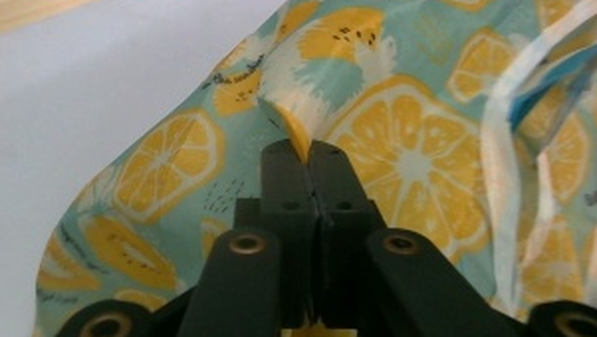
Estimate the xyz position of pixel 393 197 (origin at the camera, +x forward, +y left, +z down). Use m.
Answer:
(0.133, -0.028, 0.008)

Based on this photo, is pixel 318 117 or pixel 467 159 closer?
pixel 318 117

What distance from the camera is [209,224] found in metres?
0.130

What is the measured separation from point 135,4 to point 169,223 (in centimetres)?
34.8

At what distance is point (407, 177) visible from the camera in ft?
0.454

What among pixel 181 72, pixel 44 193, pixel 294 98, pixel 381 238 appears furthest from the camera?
pixel 181 72

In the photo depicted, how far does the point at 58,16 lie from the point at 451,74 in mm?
373

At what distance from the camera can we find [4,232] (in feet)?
0.991

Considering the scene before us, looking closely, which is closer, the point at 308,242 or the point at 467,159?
the point at 308,242

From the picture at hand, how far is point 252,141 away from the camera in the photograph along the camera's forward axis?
0.137m

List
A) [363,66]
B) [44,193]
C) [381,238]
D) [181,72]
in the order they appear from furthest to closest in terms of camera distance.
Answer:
[181,72], [44,193], [363,66], [381,238]

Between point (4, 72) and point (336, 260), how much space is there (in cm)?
38.4

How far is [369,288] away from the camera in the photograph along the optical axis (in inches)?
2.92

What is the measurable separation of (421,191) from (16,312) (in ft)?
0.962

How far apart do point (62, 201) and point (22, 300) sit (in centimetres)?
7.6

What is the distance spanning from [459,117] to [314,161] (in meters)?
0.074

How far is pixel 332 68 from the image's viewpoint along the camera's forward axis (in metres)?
0.127

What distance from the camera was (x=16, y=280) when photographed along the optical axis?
29.3 cm

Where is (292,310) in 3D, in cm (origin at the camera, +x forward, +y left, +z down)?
(8.3, 0.1, 2.7)

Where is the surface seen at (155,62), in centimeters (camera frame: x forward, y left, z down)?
(39.2, 13.5, -10.1)

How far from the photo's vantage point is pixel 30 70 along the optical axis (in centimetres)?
35.2

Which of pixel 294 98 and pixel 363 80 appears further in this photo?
pixel 363 80

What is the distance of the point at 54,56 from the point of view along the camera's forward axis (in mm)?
363
